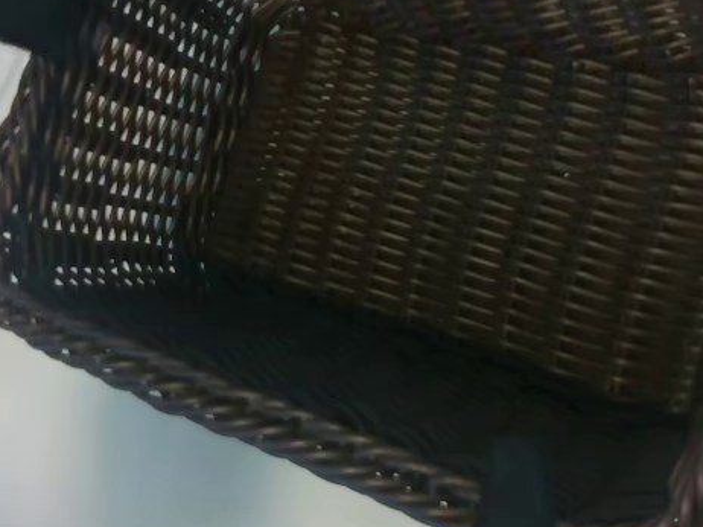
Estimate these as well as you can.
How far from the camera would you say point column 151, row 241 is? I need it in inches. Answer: 13.8 inches.
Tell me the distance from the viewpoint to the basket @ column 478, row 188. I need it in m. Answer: 0.325 meters.
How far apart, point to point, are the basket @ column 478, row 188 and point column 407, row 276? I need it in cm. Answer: 4.8 centimeters.
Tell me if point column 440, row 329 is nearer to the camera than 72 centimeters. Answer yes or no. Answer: Yes.
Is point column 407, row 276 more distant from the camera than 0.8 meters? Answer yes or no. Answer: No.
